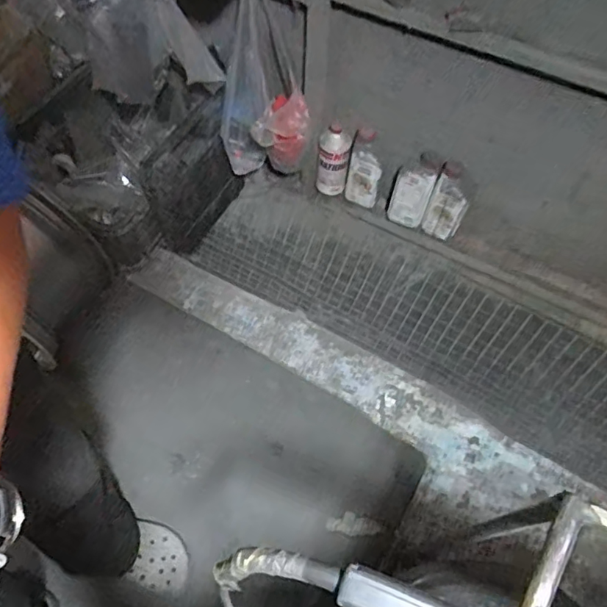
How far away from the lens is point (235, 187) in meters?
1.386

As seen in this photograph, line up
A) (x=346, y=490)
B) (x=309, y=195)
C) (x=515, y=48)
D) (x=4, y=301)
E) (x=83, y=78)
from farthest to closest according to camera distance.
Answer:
(x=309, y=195)
(x=83, y=78)
(x=346, y=490)
(x=515, y=48)
(x=4, y=301)

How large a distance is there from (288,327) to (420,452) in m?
0.420

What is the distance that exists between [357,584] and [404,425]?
833 mm

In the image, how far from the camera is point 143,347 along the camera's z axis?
1215mm

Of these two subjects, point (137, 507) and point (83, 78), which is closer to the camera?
point (137, 507)

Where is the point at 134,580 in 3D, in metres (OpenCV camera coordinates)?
(-0.313, 0.511, 0.979)

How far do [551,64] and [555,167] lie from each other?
0.303m

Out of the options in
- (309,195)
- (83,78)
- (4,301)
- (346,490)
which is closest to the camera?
(4,301)

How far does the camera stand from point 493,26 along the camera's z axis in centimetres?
97.7

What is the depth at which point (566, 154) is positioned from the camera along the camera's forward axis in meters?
1.175

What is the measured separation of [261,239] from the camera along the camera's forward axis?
4.657ft

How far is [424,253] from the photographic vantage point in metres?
1.372

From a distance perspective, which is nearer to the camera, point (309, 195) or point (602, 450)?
point (602, 450)

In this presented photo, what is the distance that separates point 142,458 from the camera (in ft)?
3.710

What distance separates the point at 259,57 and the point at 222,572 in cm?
100.8

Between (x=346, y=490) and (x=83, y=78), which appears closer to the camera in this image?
(x=346, y=490)

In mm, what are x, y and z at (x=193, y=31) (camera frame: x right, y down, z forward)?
(-234, -579, 1130)

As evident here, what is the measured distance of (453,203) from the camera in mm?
1292

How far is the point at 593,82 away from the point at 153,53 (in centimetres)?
89.8

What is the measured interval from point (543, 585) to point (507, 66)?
97.1 centimetres

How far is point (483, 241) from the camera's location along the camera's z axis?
137.8 cm

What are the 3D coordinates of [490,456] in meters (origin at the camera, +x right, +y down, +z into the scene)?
(0.411, 0.337, 1.166)
